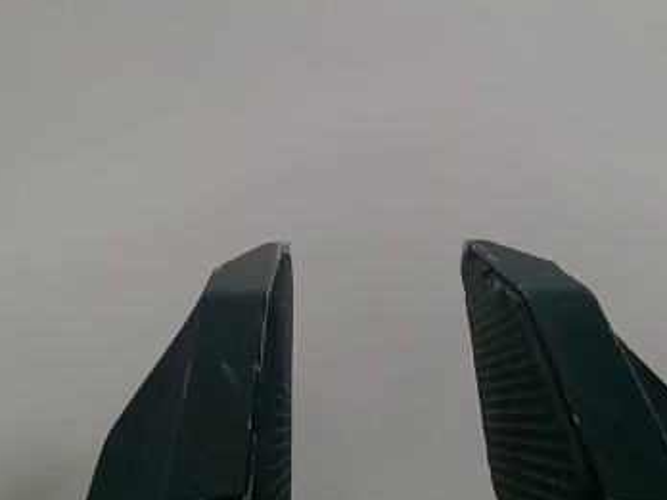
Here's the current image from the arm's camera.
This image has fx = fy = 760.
<question>the depth at the point at column 255, row 332? I need it in inches. Format: JSON</question>
<answer>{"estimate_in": 2.9}</answer>
<question>Check whether the distance from the camera to the point at column 583, row 301 is below 1 inch. Format: JSON</question>
<answer>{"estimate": false}</answer>
<question>From the camera, how far is the point at column 579, row 466? I need it in inches. Format: JSON</question>
<answer>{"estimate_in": 2.5}</answer>
<question>What depth would a depth sensor at the camera report for the point at column 512, row 366? I need it in inches. Format: JSON</question>
<answer>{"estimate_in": 3.1}</answer>
<question>How far off is the point at column 537, row 462 from whoever took this picture? I need it in inches. Format: JSON</question>
<answer>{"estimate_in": 2.8}</answer>
<question>Could you estimate how far the point at column 253, row 426 is from the camera? I need it in inches. Format: JSON</question>
<answer>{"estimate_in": 2.5}</answer>
<question>Q: distance between the point at column 255, row 332 and the point at column 152, row 477? I need it in inches. Format: JSON</question>
<answer>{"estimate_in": 0.7}</answer>
<question>Distance between the point at column 583, row 301 and the point at column 537, row 462 please
I need it in inches. Format: JSON</question>
<answer>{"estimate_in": 0.6}</answer>
